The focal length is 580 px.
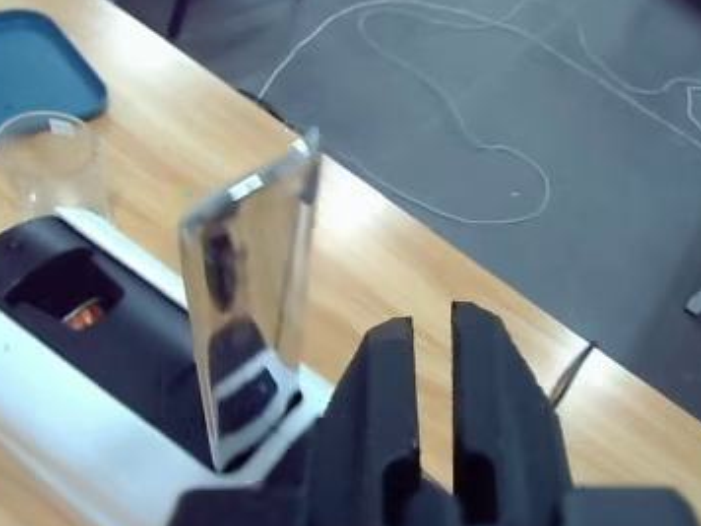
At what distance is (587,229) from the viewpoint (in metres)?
1.810

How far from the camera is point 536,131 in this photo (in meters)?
2.062

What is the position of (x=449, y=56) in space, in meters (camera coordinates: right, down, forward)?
(0.366, -0.743, 2.223)

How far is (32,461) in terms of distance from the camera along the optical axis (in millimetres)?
309

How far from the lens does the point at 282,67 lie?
77.62 inches

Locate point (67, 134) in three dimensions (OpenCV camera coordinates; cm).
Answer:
(-22.7, -10.1, 53.1)

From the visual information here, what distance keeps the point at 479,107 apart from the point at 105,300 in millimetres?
1950

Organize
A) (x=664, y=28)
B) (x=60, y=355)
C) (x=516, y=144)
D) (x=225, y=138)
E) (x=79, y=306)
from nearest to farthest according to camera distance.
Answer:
(x=60, y=355), (x=79, y=306), (x=225, y=138), (x=516, y=144), (x=664, y=28)

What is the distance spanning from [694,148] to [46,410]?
8.271 feet

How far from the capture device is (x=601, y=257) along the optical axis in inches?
68.93

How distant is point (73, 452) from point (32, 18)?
1.946 ft

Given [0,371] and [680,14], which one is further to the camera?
[680,14]

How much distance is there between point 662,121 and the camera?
2298 millimetres

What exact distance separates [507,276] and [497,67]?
0.980 metres

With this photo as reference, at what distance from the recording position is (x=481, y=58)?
2261mm

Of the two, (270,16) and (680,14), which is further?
(680,14)

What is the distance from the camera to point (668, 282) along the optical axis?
1742 mm

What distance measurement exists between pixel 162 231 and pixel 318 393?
0.355 metres

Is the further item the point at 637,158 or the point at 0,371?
the point at 637,158

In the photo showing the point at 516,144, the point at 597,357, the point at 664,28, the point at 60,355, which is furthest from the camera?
the point at 664,28

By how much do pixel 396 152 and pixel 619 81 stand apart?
1.172 m

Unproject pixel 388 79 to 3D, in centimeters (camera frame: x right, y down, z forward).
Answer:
(13.4, -60.1, 205.3)

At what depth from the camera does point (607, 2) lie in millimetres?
2788
